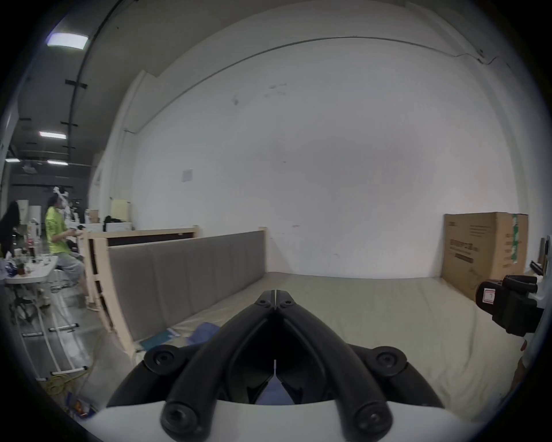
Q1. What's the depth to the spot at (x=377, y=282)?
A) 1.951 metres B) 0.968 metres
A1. B)

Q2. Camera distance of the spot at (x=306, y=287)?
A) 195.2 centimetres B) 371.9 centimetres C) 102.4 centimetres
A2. C)

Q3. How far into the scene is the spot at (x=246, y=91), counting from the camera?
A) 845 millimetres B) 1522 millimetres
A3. B)

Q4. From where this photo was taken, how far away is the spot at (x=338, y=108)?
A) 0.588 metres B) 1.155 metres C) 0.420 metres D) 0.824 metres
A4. B)

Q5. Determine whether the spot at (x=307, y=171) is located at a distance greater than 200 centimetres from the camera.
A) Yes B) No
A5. B)

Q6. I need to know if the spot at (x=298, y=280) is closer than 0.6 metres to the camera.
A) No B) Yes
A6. A)

